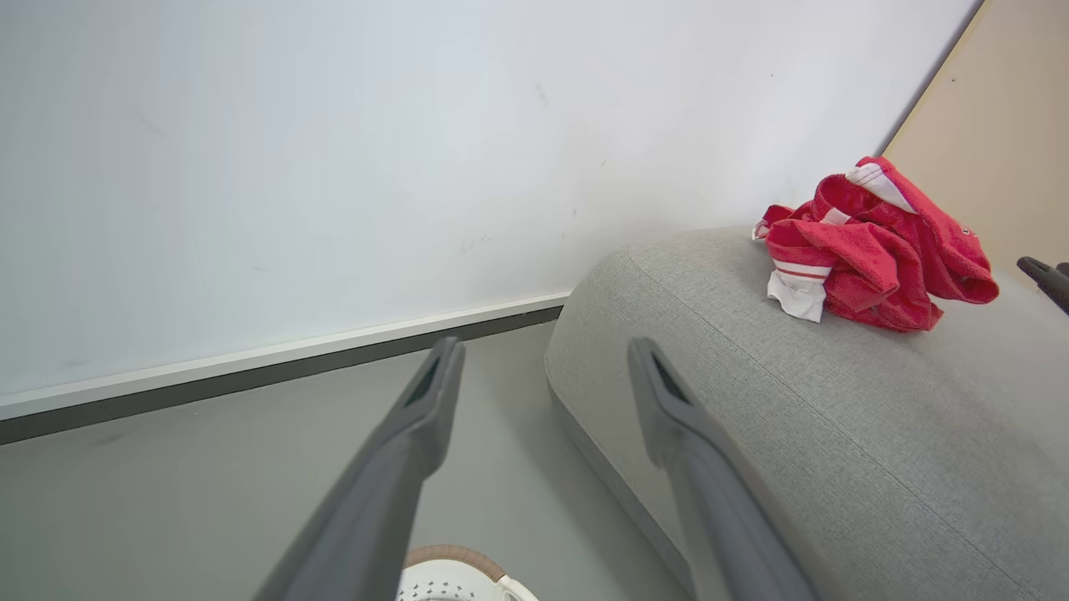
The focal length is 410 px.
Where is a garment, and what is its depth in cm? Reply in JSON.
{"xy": [870, 249], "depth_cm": 36.2}
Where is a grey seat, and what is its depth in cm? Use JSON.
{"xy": [899, 428], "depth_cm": 32.7}
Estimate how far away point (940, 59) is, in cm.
115.9
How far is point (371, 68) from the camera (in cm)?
43.0
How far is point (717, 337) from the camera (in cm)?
40.5
